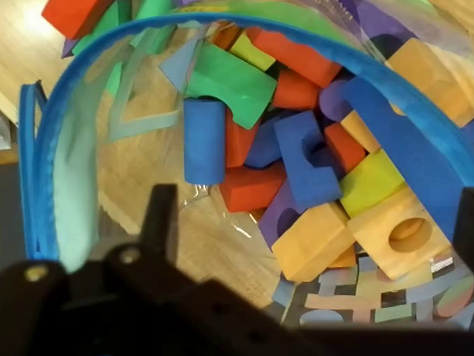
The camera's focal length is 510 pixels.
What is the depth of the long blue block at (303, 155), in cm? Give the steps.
Real size ≈ 8.2 cm
Edge pixels: (289, 116), (321, 203)
Size in the image = √((321 − 289)² + (203 − 116)²) = 93 px
Depth = focal length × real size ÷ size in the image = 510 × 8.2 ÷ 93 = 45.0 cm
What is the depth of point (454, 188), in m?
0.37
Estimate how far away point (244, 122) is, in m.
0.46
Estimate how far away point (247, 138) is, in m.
0.48
